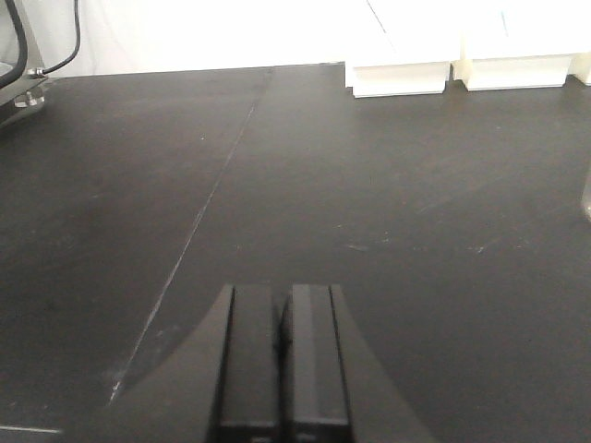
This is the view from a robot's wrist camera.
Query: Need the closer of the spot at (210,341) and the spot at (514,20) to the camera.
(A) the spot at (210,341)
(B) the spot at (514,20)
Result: A
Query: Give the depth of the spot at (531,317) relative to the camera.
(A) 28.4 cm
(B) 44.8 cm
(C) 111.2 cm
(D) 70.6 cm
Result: A
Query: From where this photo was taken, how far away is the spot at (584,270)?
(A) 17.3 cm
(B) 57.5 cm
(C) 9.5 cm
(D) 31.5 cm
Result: D
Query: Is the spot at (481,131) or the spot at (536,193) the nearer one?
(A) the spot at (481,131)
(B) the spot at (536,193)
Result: B
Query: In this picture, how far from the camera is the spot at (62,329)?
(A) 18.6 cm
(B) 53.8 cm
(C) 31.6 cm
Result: C
